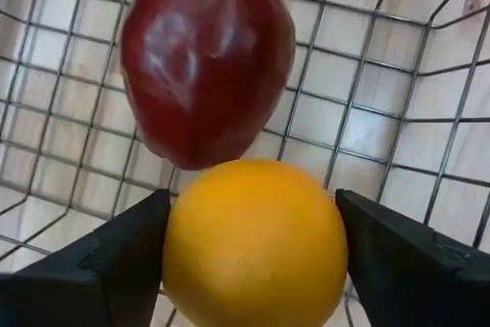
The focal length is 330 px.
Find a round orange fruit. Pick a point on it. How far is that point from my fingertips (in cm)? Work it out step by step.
Where the fingertips would meet: pixel (254, 203), depth ≈ 11.0 cm
Round orange fruit: pixel (254, 245), depth ≈ 7.5 cm
Forward = object depth - fingertip depth = 7.5 - 11.0 = -3.5 cm
Right of the fingertips ≈ -0.3 cm
Down from the fingertips ≈ 0.4 cm
Total distance = sqrt(forward^2 + right^2 + down^2) = sqrt((-3.5)^2 + (-0.3)^2 + 0.4^2) = 3.5 cm
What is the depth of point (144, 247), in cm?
7.9
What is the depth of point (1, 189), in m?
0.208
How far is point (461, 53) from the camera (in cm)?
17.4
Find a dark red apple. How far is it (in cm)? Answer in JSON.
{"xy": [205, 60], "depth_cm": 12.1}
